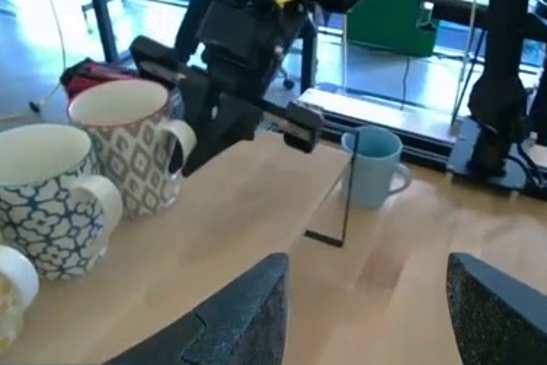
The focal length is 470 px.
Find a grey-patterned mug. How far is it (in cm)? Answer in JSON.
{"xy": [120, 111], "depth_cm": 41.2}
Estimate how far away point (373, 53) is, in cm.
355.2
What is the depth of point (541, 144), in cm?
111.6
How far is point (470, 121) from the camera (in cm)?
90.5
